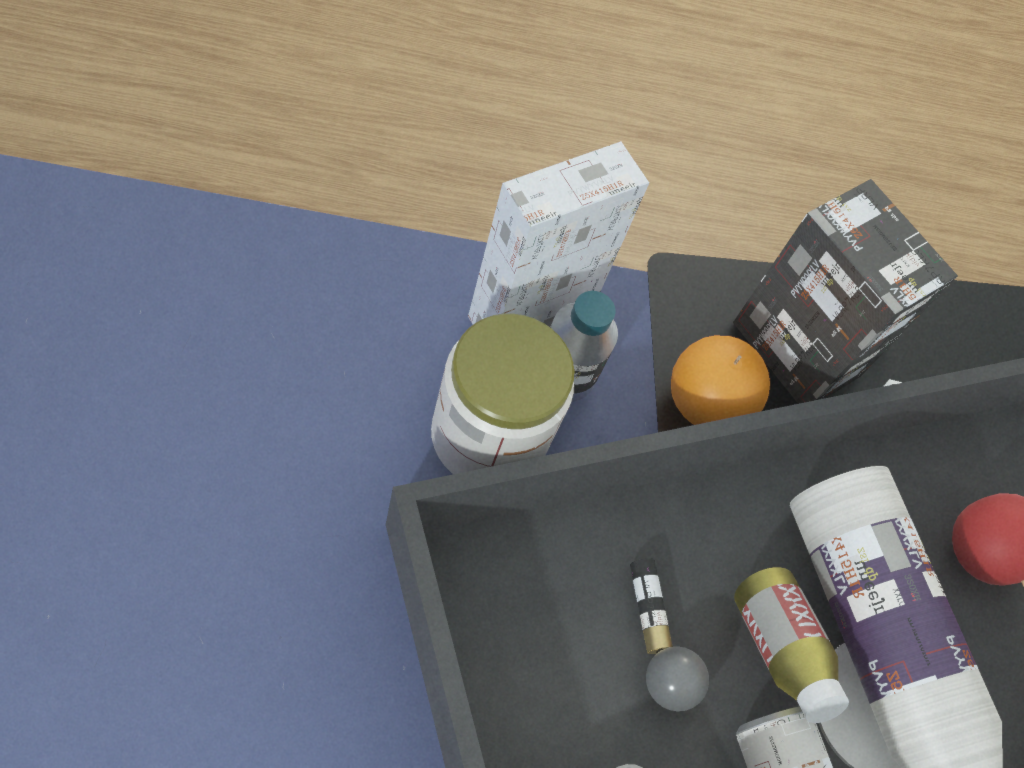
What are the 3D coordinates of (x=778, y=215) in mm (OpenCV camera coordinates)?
(433, -274, 1817)

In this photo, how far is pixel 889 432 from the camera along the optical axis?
90.8cm

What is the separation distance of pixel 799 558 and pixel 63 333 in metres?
0.576

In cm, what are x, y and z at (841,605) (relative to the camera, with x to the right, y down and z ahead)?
(23.0, 15.5, 78.2)

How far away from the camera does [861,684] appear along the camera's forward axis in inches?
31.64

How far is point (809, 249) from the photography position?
2.663 ft

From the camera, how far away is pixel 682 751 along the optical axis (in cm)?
76.5

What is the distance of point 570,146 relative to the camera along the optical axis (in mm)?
1810

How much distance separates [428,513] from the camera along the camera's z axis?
2.526 ft

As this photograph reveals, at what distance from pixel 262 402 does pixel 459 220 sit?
0.921 meters

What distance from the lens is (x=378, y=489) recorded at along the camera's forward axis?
81.8 centimetres

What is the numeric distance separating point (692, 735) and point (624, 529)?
0.501 feet

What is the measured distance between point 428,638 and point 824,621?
0.306 metres

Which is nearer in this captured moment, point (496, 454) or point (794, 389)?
point (496, 454)

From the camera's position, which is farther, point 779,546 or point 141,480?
point 779,546

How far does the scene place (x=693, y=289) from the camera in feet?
3.096

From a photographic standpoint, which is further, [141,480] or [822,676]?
[141,480]
